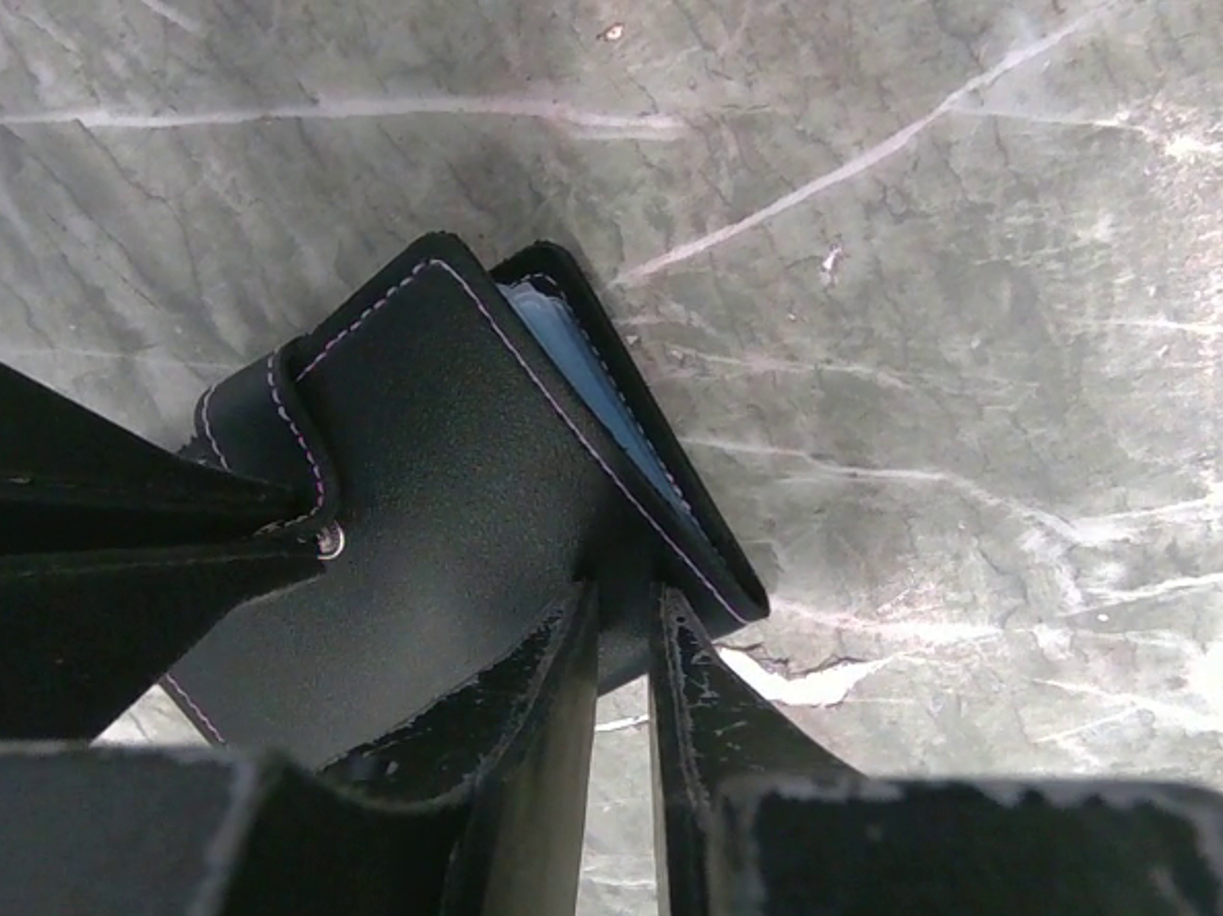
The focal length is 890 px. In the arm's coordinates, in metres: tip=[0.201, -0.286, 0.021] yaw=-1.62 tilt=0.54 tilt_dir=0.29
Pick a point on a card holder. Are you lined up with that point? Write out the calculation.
Card holder: at (458, 423)
Where the gripper would land: (641, 570)
Offset right in the image ~ -0.025 m
Offset up in the image ~ 0.032 m
Image right, in the arm's axes = (cos(yaw), sin(yaw)) = (cos(-1.62), sin(-1.62)) = (-0.049, -0.999)
Image up, in the arm's axes = (-sin(yaw), cos(yaw)) = (0.999, -0.049)
Move = offset right * image right + offset up * image up = -0.025 * (-0.049, -0.999) + 0.032 * (0.999, -0.049) = (0.033, 0.023) m
Goal = tip + move = (0.201, -0.286) + (0.033, 0.023) = (0.234, -0.263) m
Length of the move = sqrt(0.033**2 + 0.023**2) = 0.040 m
Lined up (within 0.02 m)? 0.040 >= 0.02, so no
